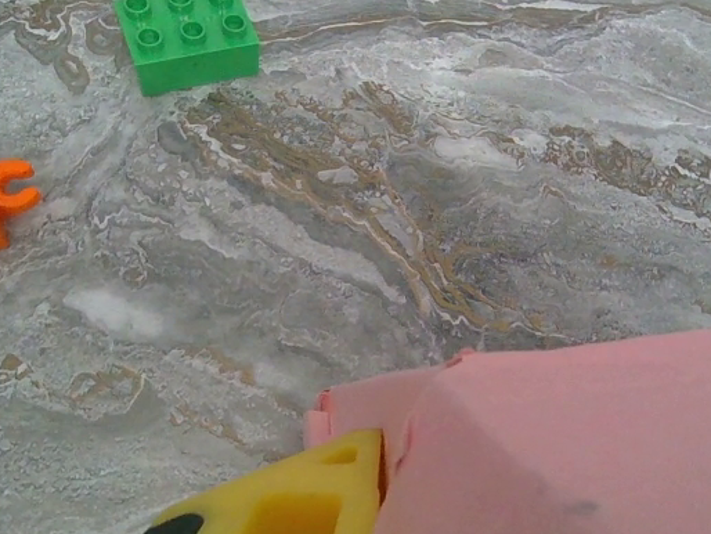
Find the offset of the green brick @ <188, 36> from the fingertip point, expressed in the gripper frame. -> 7.5 centimetres to the left, then 5.9 centimetres up, then 14.9 centimetres forward
